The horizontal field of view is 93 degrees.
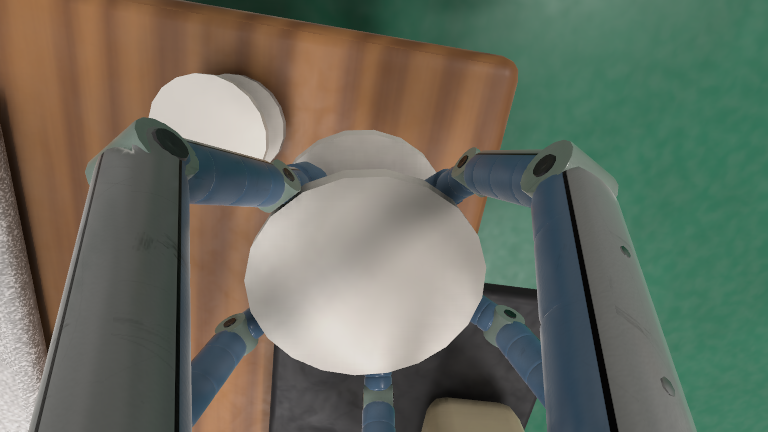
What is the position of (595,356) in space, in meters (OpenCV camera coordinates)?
(0.025, 0.017, 0.044)

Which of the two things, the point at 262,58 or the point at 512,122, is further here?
the point at 512,122

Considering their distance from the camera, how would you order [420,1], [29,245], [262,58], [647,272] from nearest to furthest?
[262,58] < [29,245] < [420,1] < [647,272]

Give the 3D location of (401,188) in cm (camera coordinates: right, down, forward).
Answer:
(0.6, -0.9, 12.2)

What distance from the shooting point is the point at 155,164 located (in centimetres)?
6.4

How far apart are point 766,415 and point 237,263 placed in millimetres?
2268

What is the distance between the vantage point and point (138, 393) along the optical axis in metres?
0.039

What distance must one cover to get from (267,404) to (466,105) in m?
0.434

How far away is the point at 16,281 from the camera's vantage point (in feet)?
1.237

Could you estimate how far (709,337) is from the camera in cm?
141.2

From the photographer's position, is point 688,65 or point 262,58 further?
point 688,65

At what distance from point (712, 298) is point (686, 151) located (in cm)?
59.7

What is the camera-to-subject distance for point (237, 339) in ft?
0.459

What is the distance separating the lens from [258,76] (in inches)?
13.24

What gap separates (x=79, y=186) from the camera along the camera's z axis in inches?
14.53

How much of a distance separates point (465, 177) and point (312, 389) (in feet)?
1.285

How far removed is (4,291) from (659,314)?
1747mm

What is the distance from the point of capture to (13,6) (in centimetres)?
31.3

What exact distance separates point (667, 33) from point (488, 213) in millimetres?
699

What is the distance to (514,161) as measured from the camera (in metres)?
0.092

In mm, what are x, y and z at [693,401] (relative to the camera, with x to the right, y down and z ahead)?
(1280, 767, 1527)

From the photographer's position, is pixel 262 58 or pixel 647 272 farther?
pixel 647 272

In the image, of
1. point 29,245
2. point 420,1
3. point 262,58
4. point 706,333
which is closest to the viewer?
point 262,58
